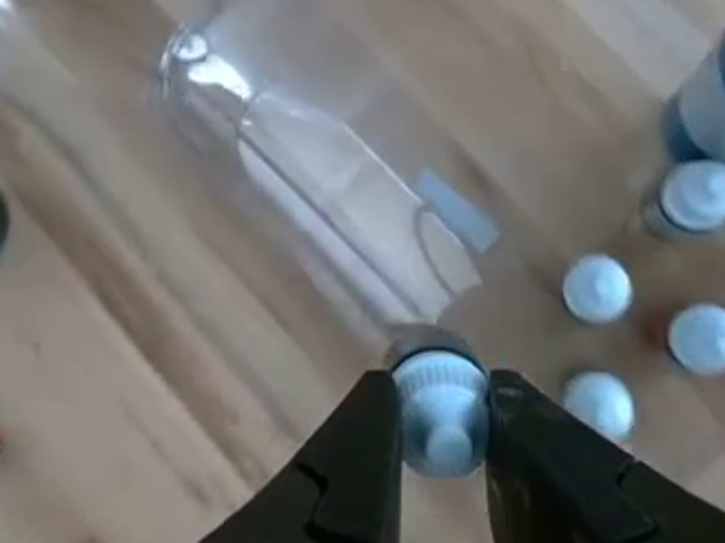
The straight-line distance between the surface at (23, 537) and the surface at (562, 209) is 22.4 cm.
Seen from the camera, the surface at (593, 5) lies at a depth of 23.3 cm.
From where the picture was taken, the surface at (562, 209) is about 23.2 cm away.
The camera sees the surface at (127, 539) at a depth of 25.4 cm.
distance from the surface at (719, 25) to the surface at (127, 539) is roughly 26.4 cm
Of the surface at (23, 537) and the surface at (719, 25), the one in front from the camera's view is the surface at (719, 25).
